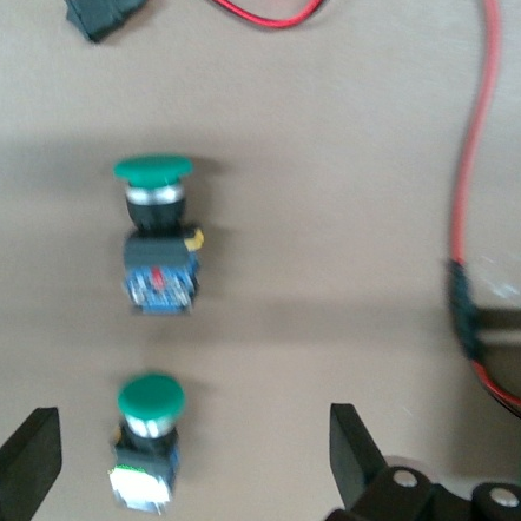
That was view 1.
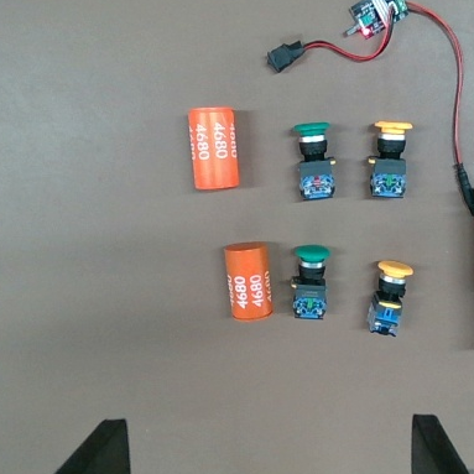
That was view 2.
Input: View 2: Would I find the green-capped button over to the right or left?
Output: right
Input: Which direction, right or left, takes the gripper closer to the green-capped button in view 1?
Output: left
